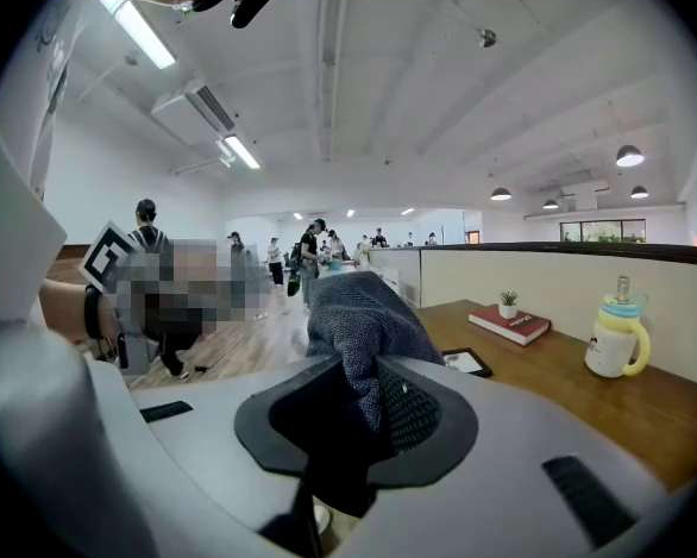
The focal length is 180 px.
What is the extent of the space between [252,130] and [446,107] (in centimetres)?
359.1

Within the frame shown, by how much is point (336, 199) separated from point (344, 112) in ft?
6.759

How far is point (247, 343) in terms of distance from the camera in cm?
210.2

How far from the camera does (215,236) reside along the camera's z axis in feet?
13.185

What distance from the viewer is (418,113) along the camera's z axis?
2400 mm

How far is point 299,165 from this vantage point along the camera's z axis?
3.959 metres

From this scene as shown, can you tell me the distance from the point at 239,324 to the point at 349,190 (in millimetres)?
3777

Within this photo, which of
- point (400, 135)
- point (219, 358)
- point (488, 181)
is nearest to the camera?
point (219, 358)

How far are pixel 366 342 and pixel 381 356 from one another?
1.2cm

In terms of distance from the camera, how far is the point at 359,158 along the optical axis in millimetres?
3927

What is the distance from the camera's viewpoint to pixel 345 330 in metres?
0.104

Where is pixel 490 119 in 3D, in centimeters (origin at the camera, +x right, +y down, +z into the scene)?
(268.5, -303.4, 205.2)

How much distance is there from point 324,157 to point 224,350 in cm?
421.8

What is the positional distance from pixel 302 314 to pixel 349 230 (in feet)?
10.061

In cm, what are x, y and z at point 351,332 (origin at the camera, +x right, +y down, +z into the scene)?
(0.2, 3.1, 10.3)

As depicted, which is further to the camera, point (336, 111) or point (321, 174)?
point (321, 174)

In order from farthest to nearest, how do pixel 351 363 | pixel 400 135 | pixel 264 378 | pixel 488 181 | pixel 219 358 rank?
pixel 488 181 → pixel 400 135 → pixel 219 358 → pixel 351 363 → pixel 264 378

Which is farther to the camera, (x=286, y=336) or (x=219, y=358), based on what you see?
(x=286, y=336)

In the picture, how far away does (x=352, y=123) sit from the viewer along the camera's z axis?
2.724m

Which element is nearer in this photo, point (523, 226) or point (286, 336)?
point (286, 336)

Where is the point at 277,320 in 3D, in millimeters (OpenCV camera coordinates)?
(-1169, 693, 2862)

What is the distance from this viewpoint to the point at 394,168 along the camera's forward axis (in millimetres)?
4000

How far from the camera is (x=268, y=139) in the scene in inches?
112.61
